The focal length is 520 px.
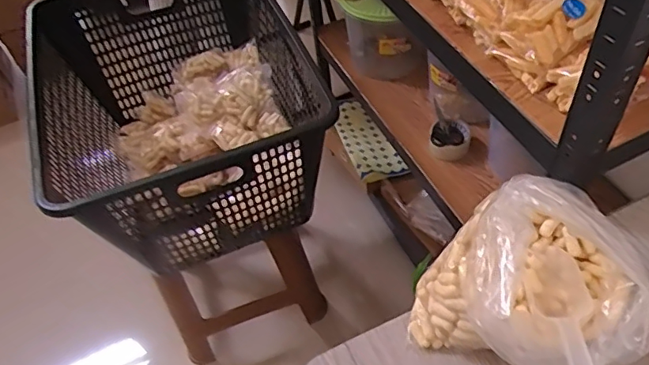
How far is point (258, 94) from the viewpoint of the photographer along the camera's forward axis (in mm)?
1102

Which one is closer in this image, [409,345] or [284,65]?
[409,345]

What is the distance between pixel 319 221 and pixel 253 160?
91.2 cm

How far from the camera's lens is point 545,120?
63.7 cm

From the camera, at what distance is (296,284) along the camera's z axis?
52.25 inches

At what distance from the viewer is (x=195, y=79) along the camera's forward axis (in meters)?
1.222

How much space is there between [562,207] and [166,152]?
88.0 cm

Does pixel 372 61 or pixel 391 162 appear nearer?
pixel 372 61

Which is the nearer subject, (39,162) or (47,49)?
(39,162)

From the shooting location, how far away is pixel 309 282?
1.340 m

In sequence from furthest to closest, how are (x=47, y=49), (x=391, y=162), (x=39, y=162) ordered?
(x=391, y=162) > (x=47, y=49) > (x=39, y=162)

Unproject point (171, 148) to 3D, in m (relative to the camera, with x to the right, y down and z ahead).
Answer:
(-0.323, -0.073, 1.140)

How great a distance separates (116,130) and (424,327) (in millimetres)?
941

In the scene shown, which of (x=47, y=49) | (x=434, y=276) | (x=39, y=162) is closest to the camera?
(x=434, y=276)

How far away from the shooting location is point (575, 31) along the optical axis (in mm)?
625

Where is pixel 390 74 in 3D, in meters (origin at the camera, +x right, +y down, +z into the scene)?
(0.170, -0.277, 1.318)

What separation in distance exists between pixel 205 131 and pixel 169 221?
27.5 cm

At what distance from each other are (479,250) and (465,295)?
46 mm

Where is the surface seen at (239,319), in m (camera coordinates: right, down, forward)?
(-0.214, 0.352, 1.377)

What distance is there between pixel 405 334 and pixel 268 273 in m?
1.263

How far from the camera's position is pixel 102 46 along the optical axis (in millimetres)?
1159

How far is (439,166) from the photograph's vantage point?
112.2cm

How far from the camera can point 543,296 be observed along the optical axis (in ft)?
1.704
